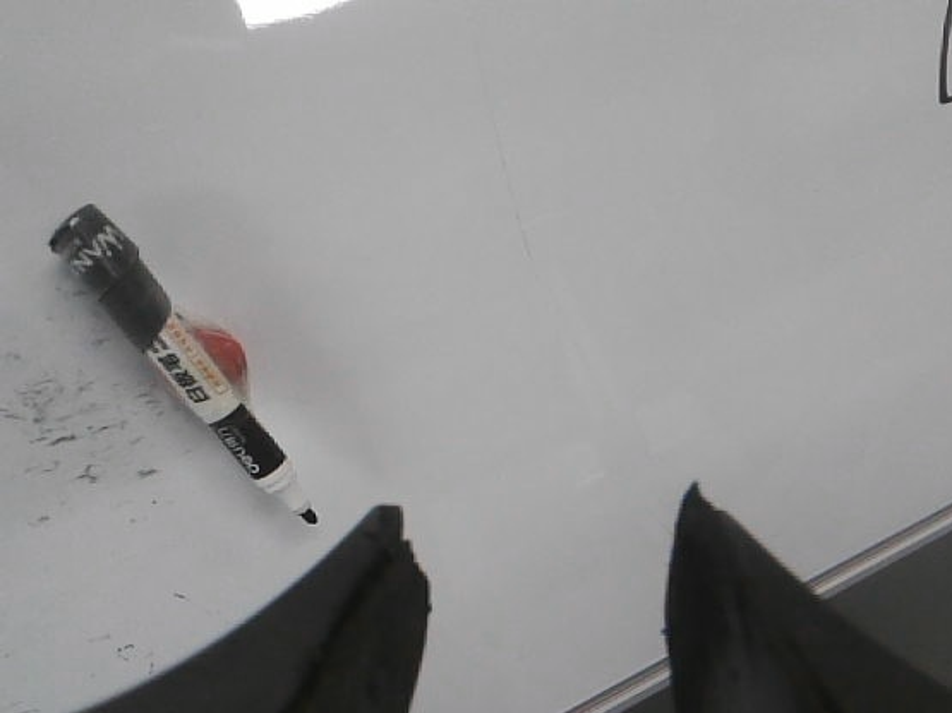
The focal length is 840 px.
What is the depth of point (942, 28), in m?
0.369
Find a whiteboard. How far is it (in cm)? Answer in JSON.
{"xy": [551, 264], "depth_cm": 34.8}
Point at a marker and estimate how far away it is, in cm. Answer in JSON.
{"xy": [105, 257], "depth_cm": 26.9}
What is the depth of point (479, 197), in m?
0.329
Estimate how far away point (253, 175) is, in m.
0.299
